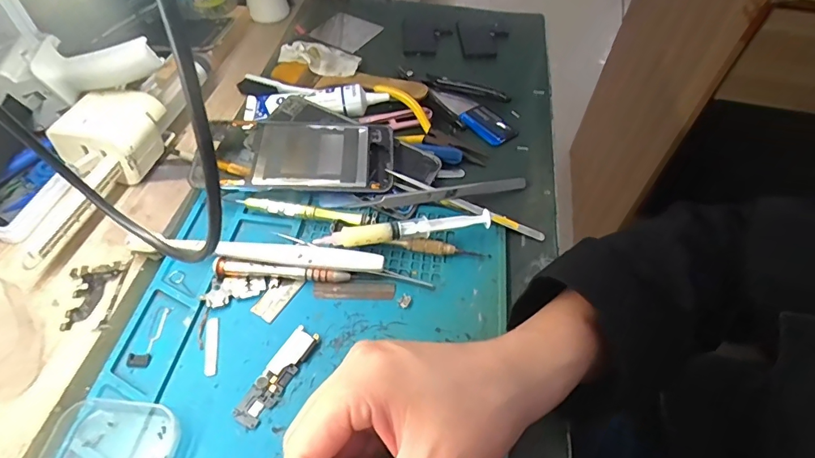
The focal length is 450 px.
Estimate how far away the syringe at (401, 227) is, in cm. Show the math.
Opposite edges: (312, 242), (491, 218)
True span ~ 13.5 cm
Apparent span = sqrt((491 - 312)**2 + (242 - 218)**2) = 181 px
Distance = focal length * true span / apparent span = 450 * 13.5 / 181 = 33.6 cm
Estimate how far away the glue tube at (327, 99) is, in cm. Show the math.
Opposite edges: (245, 104), (390, 99)
True span ~ 13.9 cm
Apparent span = sqrt((390 - 245)**2 + (104 - 99)**2) = 145 px
Distance = focal length * true span / apparent span = 450 * 13.9 / 145 = 43.1 cm
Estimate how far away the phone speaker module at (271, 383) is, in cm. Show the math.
Opposite edges: (308, 332), (241, 425)
True span ~ 7.1 cm
Apparent span = sqrt((308 - 241)**2 + (425 - 332)**2) = 115 px
Distance = focal length * true span / apparent span = 450 * 7.1 / 115 = 27.8 cm
